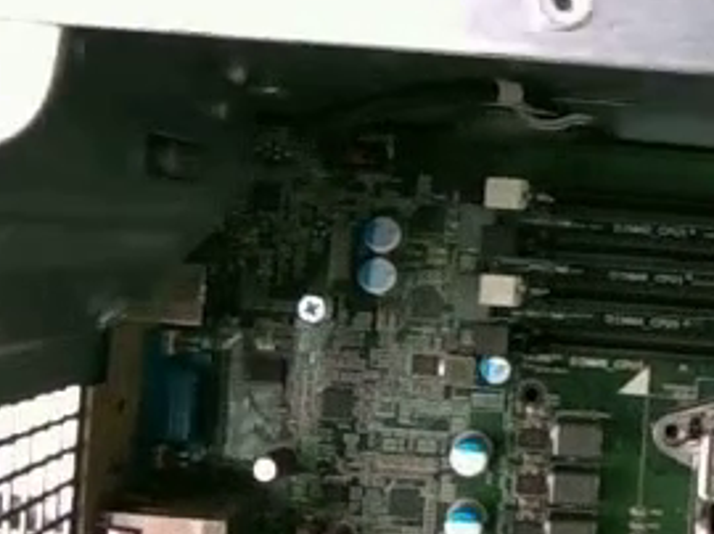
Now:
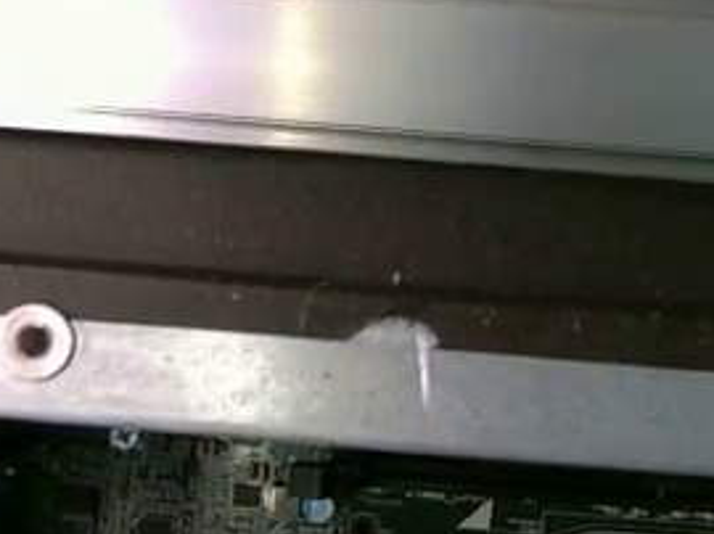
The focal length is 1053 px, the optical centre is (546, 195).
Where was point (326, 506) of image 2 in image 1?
[504, 368]
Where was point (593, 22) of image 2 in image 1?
out of view
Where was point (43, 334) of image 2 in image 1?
out of view
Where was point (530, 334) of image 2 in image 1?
out of view
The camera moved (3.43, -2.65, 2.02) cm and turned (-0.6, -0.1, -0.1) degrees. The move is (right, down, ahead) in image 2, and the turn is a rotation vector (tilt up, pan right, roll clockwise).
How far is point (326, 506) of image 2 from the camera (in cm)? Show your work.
Same point in image 1: (504, 368)
Lens distortion: small
Without the rotation = (504, 368) rotated by (0.6, 0.1, 0.1) degrees = (506, 357)
Disparity in x = 506 − 326 = 180 px
Pixels from centre = 506 − 546 = -40 px
Depth = (focal length × move right − pixels from centre × move ahead) / disparity = (1053 × 3.43 − (-40) × 2.02) / 180 = (3611.79 − (-80.8)) / 180 = 3692.59 / 180 = 20.5 cm
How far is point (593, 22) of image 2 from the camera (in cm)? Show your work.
Same point in image 1: out of view, so can't triangulate
Depth by eye ≈ 24.3 cm
